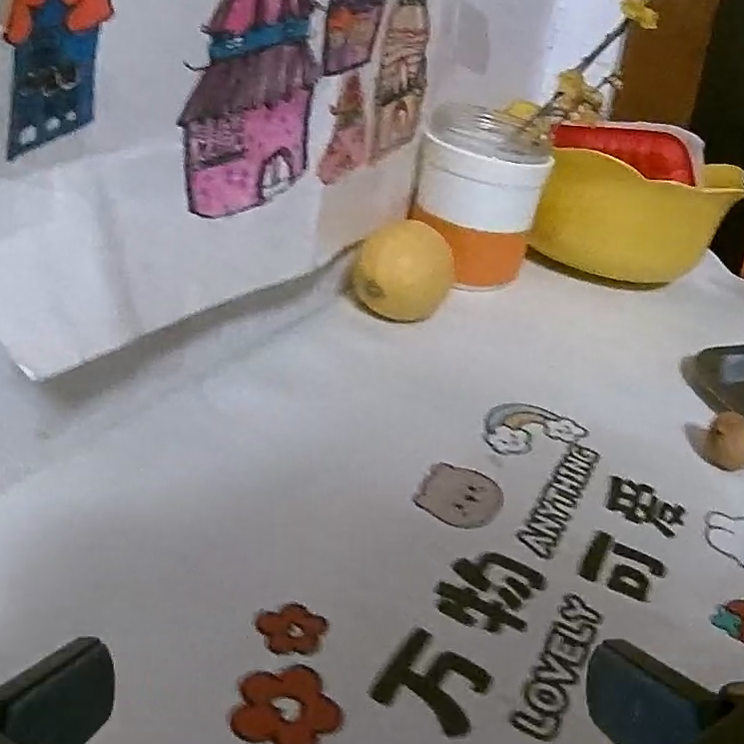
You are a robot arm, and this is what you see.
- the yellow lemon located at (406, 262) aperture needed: 0.052 m
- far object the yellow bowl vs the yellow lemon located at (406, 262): the yellow bowl
